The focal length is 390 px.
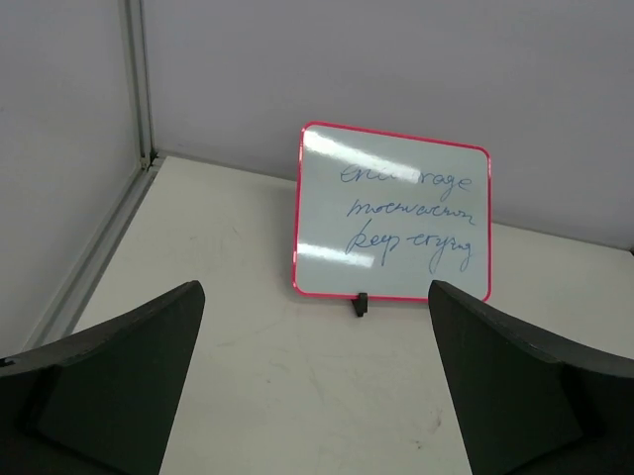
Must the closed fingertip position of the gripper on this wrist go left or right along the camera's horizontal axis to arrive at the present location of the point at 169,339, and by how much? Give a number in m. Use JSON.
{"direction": "left", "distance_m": 0.043}

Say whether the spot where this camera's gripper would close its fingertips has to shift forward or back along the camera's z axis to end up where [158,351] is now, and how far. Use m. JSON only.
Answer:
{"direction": "back", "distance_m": 0.041}

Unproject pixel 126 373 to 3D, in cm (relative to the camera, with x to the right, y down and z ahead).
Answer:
(-4.5, 3.1, 9.1)

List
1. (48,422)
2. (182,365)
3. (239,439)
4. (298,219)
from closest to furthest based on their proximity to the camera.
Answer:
(48,422), (182,365), (239,439), (298,219)

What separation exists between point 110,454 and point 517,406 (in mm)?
90

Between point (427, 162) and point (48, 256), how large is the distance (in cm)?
59.0

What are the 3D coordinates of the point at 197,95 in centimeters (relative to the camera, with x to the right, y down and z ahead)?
(-23.1, -28.2, 73.5)

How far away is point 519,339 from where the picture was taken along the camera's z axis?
8.6cm

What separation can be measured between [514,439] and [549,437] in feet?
0.05

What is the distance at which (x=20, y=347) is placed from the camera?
19.78 inches

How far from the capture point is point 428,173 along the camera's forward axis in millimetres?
652

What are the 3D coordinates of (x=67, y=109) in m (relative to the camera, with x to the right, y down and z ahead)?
(-0.334, -0.179, 0.511)

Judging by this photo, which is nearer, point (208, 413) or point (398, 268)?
point (208, 413)

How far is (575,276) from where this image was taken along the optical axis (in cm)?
79.5

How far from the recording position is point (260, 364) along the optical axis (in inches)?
20.46

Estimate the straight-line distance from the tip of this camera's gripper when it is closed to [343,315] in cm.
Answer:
46.7

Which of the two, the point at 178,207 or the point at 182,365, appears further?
the point at 178,207

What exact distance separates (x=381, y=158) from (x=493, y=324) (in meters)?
0.56

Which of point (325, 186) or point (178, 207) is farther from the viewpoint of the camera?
point (178, 207)

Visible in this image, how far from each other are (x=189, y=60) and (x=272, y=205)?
297 mm

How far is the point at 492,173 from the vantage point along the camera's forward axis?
0.80 meters

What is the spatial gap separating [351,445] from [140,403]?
440 millimetres

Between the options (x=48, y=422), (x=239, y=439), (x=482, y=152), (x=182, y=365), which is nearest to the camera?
(x=48, y=422)

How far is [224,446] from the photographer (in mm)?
443

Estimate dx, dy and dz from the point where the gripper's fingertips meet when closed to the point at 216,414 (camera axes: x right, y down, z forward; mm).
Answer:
(-122, 188, 316)

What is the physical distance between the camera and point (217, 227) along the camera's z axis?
67.1cm

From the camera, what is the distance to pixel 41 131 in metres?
0.47
